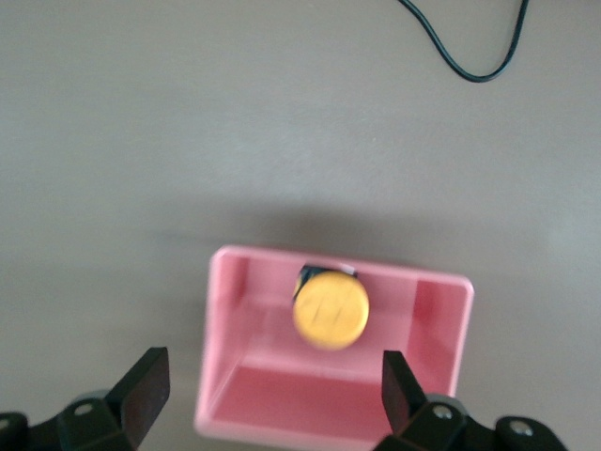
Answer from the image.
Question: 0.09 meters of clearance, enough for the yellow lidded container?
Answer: yes

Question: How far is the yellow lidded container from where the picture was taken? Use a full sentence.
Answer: From where the picture was taken, the yellow lidded container is about 0.197 meters away.

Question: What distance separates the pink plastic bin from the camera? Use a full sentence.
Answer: The camera depth at the pink plastic bin is 0.266 meters.

